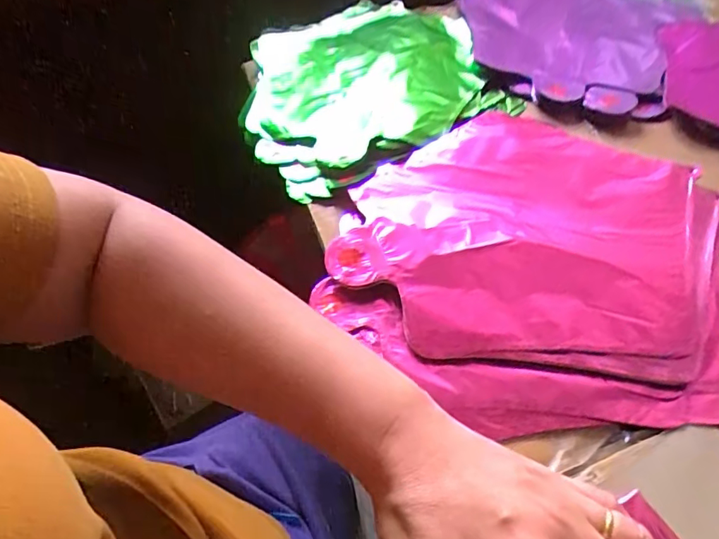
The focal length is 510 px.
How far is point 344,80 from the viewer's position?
19.80 inches

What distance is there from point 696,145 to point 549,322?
24.3 centimetres

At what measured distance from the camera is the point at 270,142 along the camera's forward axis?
0.452 meters

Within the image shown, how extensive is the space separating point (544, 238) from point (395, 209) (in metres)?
0.105

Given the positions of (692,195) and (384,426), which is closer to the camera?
(384,426)

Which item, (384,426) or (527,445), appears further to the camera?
(527,445)

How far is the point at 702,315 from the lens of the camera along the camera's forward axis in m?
0.305

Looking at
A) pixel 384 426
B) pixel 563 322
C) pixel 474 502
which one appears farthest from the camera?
pixel 563 322

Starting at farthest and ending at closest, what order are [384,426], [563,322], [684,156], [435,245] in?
1. [684,156]
2. [435,245]
3. [563,322]
4. [384,426]

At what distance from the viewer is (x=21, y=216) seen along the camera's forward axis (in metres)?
0.224

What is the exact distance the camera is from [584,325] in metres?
0.302

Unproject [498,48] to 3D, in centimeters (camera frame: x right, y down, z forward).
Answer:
(14.1, -22.5, 51.6)

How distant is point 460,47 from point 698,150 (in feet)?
0.821

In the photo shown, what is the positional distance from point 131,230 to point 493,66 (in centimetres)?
37.7

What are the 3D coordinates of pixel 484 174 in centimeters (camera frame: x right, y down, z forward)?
(9.8, -7.4, 39.5)

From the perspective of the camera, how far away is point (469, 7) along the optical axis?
2.022 feet

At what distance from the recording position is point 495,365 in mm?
299

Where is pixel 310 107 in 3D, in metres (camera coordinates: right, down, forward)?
(-0.047, -0.155, 0.489)

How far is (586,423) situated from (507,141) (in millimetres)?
246

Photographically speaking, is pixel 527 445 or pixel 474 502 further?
pixel 527 445

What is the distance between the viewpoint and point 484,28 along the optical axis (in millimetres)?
559

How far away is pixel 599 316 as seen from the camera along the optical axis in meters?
0.305

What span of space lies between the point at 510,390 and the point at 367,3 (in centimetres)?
54.0
